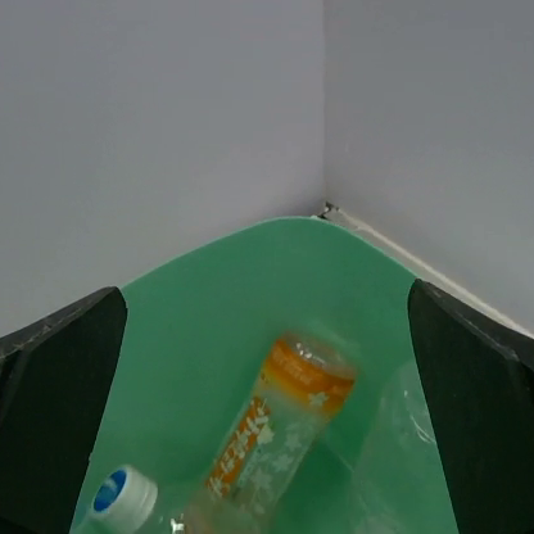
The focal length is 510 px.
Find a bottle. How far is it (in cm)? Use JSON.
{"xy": [304, 380], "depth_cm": 34.2}
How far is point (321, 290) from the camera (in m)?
0.353
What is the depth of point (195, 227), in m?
0.629
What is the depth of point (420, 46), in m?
0.508
